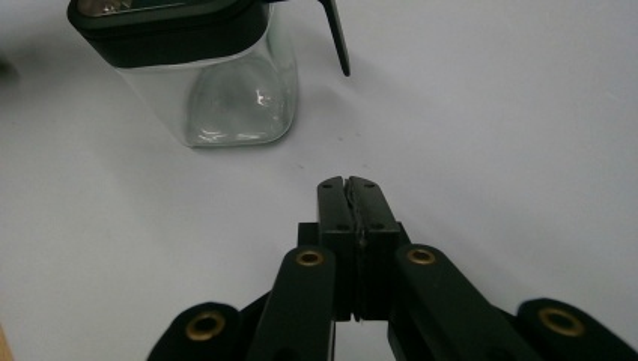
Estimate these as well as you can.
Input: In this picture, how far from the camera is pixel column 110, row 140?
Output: roughly 0.203 m
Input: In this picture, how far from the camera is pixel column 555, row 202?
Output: roughly 0.154 m
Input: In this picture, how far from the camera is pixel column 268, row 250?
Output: roughly 0.158 m
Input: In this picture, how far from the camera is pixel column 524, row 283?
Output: roughly 0.139 m
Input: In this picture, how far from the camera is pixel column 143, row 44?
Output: roughly 0.113 m
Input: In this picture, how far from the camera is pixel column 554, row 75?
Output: roughly 0.187 m
